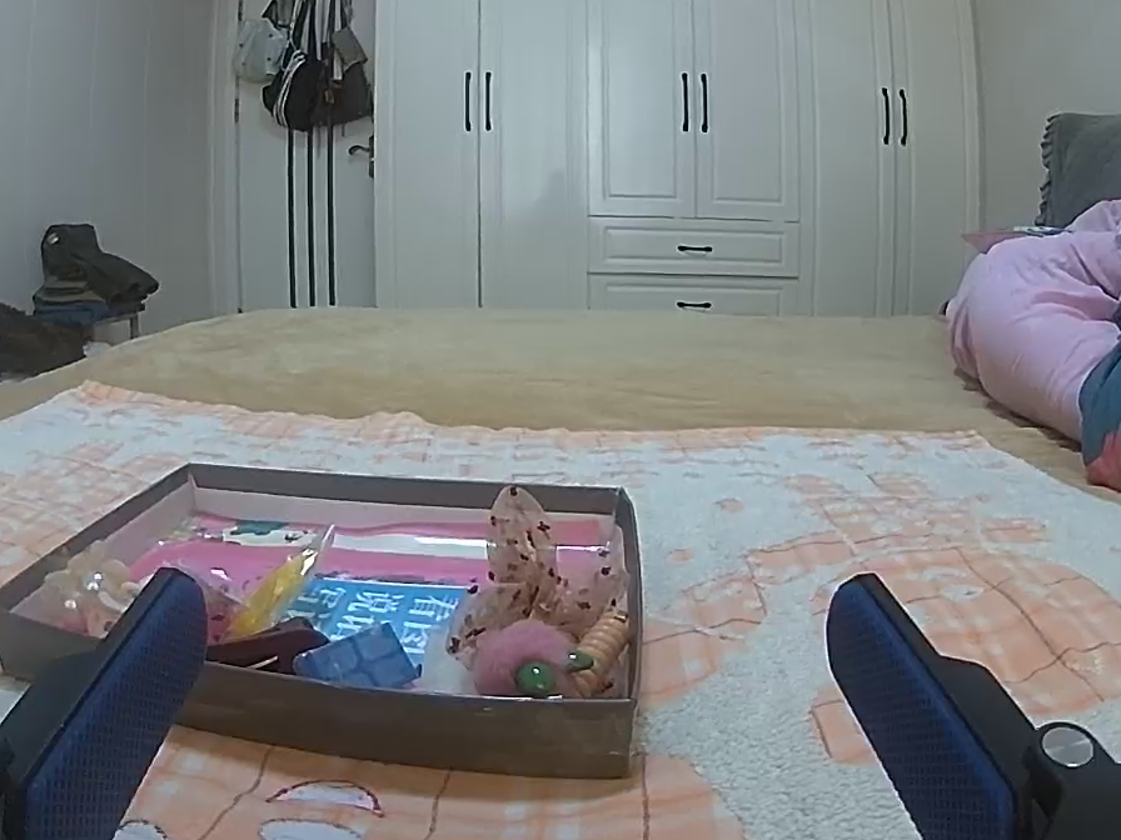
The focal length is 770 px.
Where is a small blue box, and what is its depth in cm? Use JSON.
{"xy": [368, 654], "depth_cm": 30.1}
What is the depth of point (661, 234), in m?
2.747
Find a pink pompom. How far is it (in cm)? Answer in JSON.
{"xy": [521, 643], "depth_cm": 27.6}
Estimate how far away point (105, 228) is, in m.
2.606
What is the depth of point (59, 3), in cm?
212.2
